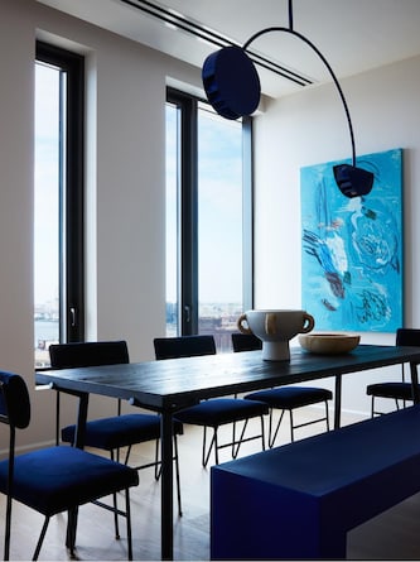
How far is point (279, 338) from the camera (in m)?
2.785
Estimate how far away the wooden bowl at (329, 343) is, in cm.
316.4
